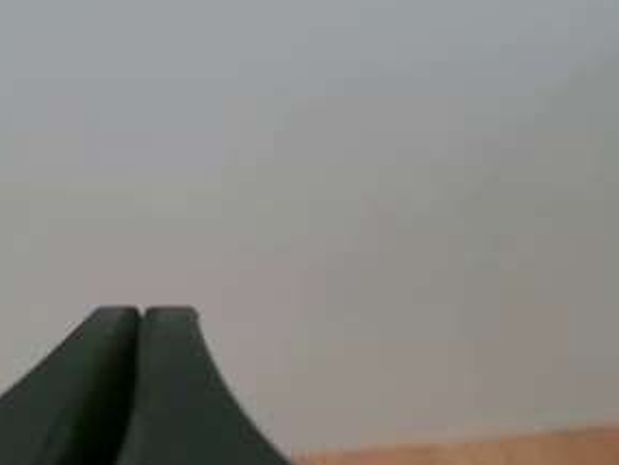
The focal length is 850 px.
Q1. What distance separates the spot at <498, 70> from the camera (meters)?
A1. 0.403 m.

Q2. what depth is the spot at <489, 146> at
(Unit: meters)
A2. 0.417 m.

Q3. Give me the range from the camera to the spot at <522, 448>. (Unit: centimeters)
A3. 48.2 cm.

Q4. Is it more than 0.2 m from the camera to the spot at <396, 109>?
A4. Yes.

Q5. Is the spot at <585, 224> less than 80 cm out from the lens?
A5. Yes.

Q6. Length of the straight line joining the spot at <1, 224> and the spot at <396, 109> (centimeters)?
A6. 20.5 cm.

